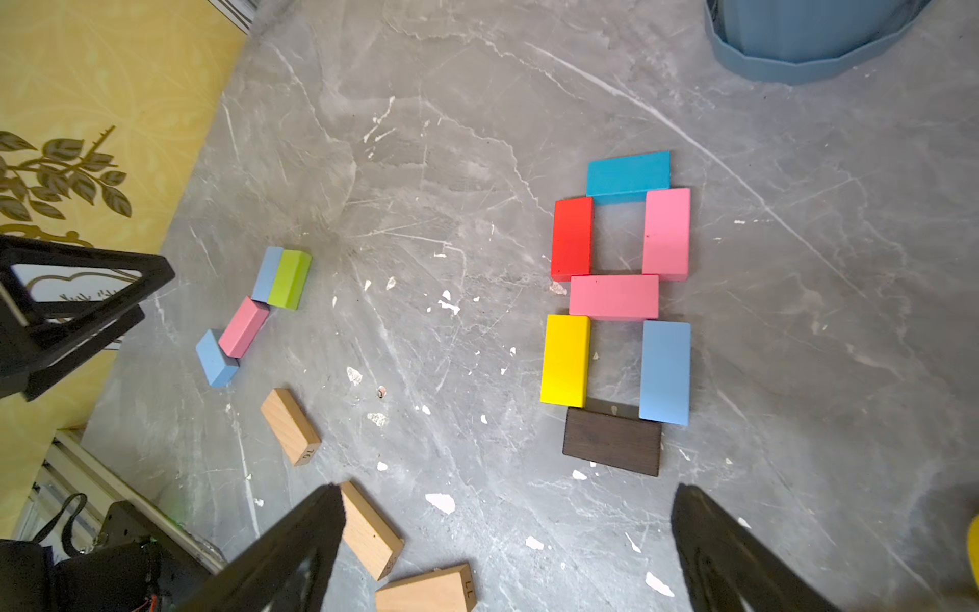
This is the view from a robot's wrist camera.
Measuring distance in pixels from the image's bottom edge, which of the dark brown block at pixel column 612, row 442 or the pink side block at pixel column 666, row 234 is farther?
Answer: the pink side block
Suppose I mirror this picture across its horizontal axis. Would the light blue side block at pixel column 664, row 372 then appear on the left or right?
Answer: right
